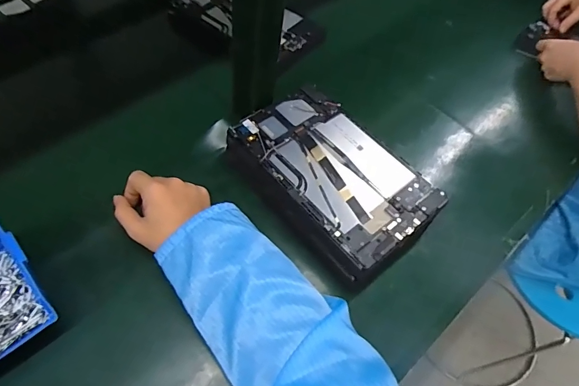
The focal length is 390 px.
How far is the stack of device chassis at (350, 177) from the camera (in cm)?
49.7
